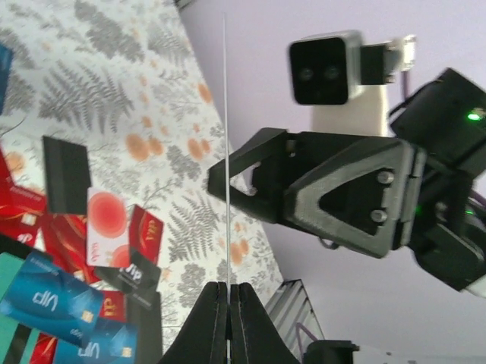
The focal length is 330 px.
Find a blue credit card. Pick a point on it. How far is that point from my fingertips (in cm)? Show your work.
Where the fingertips would meet: pixel (229, 299), depth ≈ 9.5 cm
Blue credit card: pixel (50, 301), depth ≈ 28.2 cm
Forward = object depth - fingertip depth = 28.2 - 9.5 = 18.7 cm
Right of the fingertips ≈ -15.1 cm
Down from the fingertips ≈ 7.0 cm
Total distance = √(forward² + right² + down²) = √(18.7² + (-15.1)² + 7.0²) = 25.0 cm
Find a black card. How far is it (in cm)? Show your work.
Position in the image: (68, 182)
Opposite edges: (46, 177), (90, 173)
Size in pixels = √((90 - 46)² + (177 - 173)²) = 44 px
Physical size ≈ 4.8 cm
Distance = focal length · physical size / size in pixels = 330 · 4.8 / 44 = 36.0 cm
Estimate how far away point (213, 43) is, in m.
0.778
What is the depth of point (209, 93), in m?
0.720
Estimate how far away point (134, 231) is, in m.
0.395
